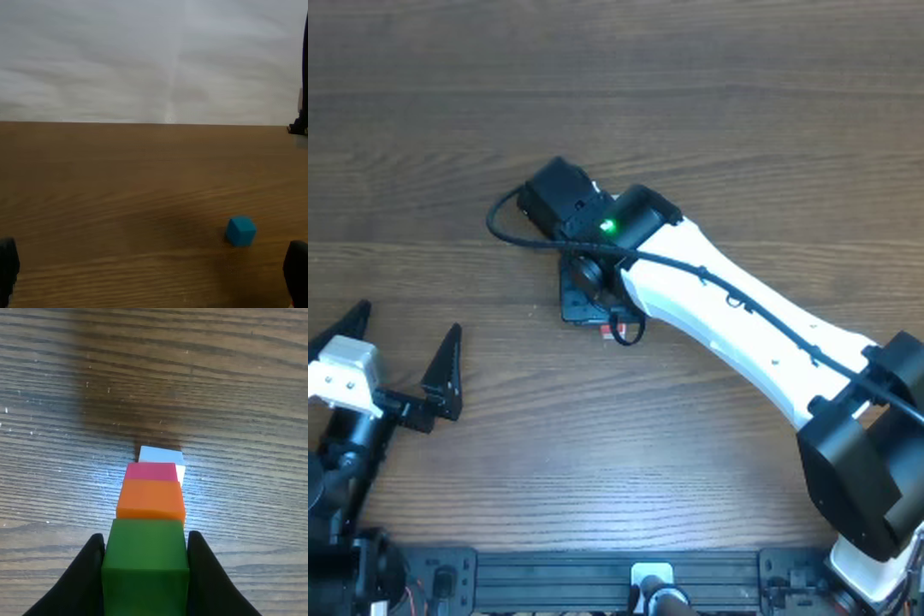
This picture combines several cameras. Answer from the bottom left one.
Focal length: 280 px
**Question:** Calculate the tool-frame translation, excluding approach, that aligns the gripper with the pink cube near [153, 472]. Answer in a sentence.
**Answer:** Jog 0.6 cm to the right and 0.7 cm up.

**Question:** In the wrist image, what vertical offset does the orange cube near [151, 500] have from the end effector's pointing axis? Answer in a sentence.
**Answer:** It's 0.9 cm up.

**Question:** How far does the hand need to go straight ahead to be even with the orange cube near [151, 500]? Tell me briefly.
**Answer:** Approximately 1.9 cm.

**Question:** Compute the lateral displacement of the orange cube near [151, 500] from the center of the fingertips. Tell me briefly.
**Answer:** Looks like 0.4 cm to the right.

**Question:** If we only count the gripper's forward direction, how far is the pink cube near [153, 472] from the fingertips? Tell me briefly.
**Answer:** Around 4.4 cm forward.

